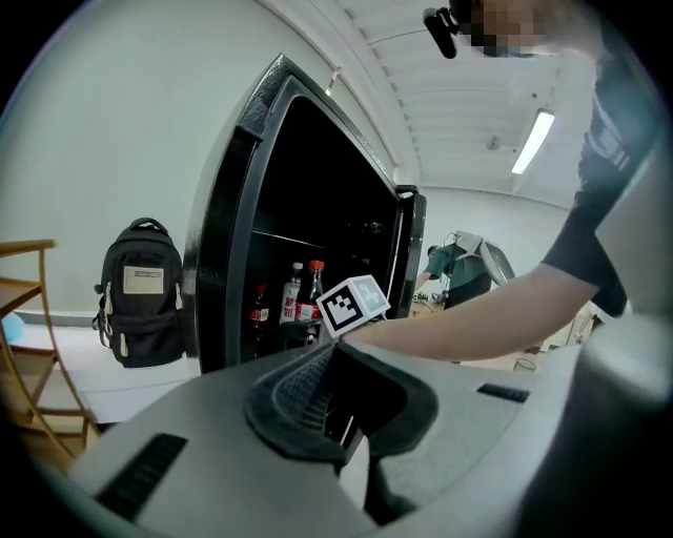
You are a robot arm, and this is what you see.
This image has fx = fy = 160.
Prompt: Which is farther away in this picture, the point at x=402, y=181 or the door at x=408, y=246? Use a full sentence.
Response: Checking the point at x=402, y=181 against the door at x=408, y=246, the farther from the camera turns out to be the point at x=402, y=181.

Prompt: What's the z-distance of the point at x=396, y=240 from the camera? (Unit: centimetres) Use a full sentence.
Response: The z-distance from the camera to the point at x=396, y=240 is 37.3cm.

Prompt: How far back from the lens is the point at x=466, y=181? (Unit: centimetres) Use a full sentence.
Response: In camera coordinates, the point at x=466, y=181 has a depth of 251.7cm.

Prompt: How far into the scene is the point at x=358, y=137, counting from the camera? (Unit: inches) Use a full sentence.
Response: The distance from the camera to the point at x=358, y=137 is 7.5in.

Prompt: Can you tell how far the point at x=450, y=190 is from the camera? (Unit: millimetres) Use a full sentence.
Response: Relative to the camera, the point at x=450, y=190 sits at a depth of 2758mm.

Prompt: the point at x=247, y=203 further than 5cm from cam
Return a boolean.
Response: true

